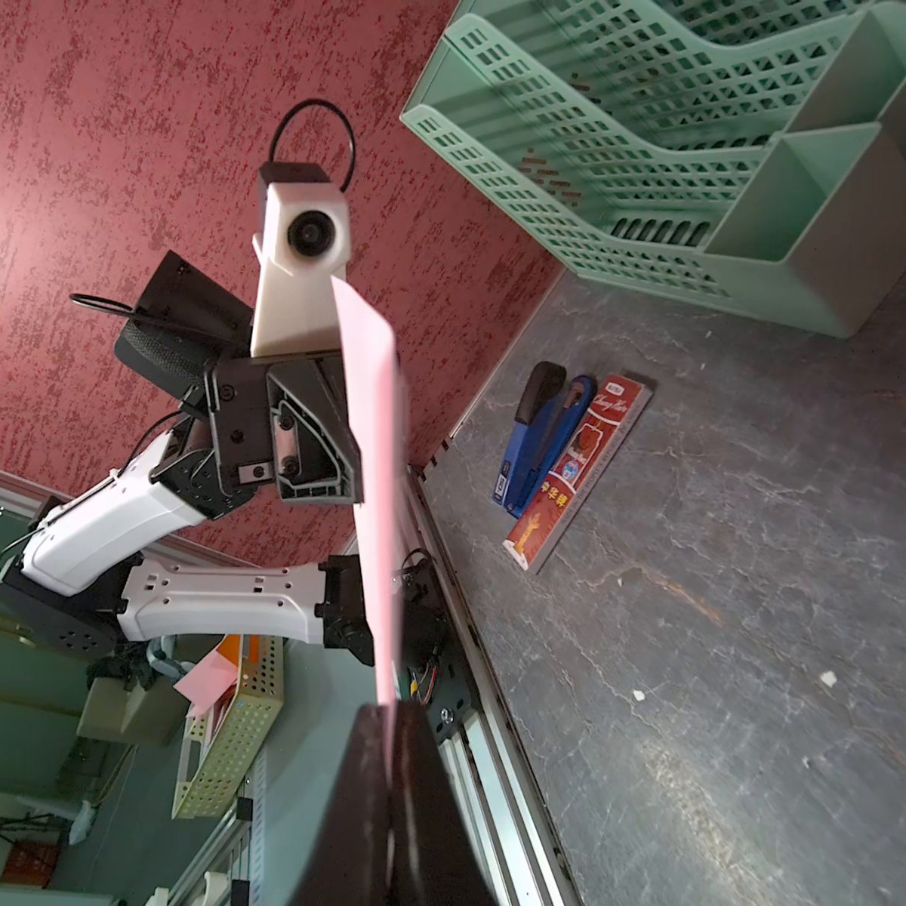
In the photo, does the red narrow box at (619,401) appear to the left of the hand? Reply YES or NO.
NO
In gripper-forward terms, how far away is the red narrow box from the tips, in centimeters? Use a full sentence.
The forward distance from the fingertips along the gripper's pointing direction to the red narrow box is 37.8 cm.
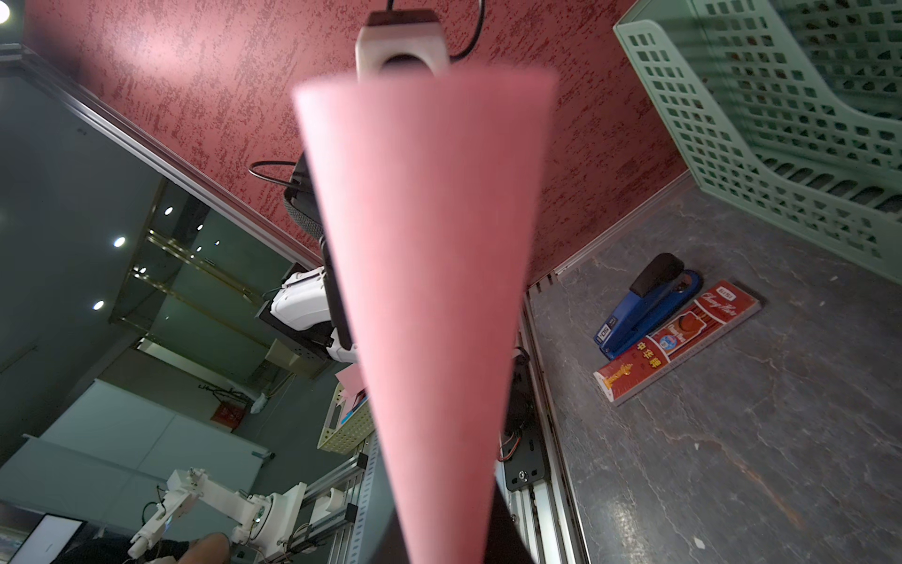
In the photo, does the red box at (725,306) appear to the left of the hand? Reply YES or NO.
NO
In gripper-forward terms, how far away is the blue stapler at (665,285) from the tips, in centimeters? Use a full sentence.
The forward distance from the fingertips along the gripper's pointing direction to the blue stapler is 30.7 cm.
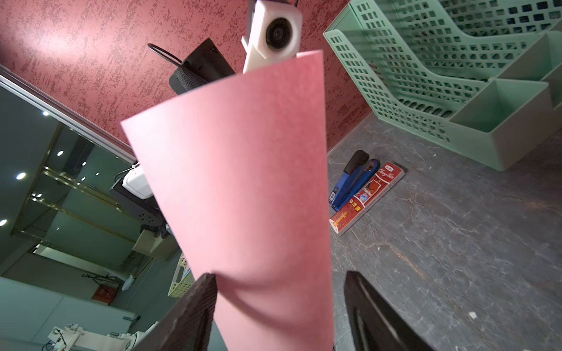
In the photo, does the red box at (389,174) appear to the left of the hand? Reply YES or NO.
NO
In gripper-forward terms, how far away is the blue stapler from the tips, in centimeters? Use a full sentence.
The forward distance from the fingertips along the gripper's pointing direction to the blue stapler is 37.1 cm.
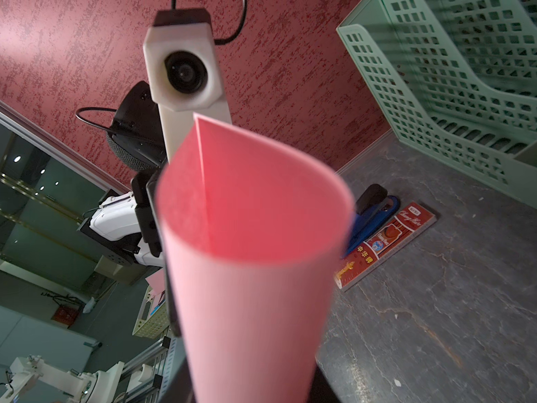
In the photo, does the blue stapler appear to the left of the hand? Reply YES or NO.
NO
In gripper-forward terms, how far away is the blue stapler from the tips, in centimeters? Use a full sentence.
The forward distance from the fingertips along the gripper's pointing direction to the blue stapler is 32.9 cm.
